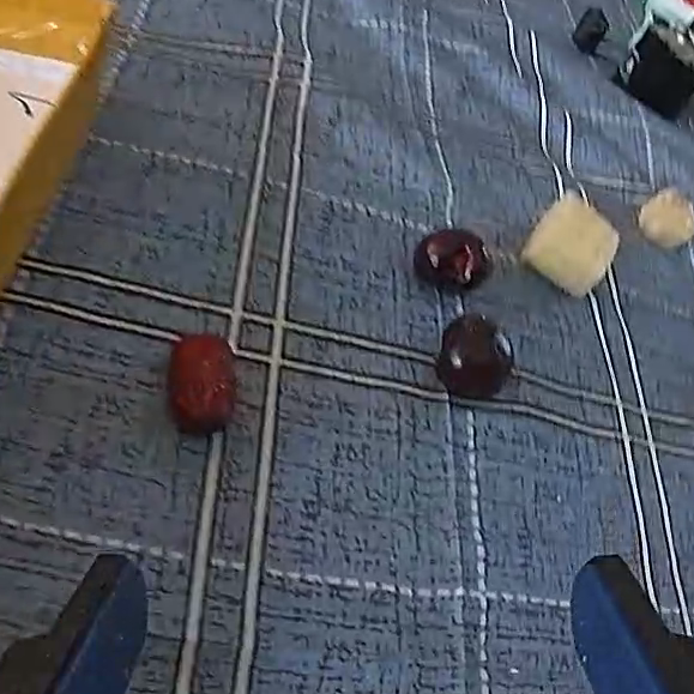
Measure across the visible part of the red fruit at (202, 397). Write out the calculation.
True size ≈ 2.8 cm
Edges: (202, 335), (202, 434)
Size in pixels = 434 - 335 = 99 px
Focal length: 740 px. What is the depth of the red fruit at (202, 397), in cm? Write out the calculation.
Depth = focal length × true size / size in pixels = 740 × 2.8 / 99 = 20.9 cm
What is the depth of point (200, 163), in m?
0.271
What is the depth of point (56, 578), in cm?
16.6
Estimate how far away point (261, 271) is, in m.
0.251
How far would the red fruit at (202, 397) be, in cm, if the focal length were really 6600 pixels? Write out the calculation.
Depth = focal length × true size / size in pixels = 6600 × 2.8 / 99 = 186.7 cm
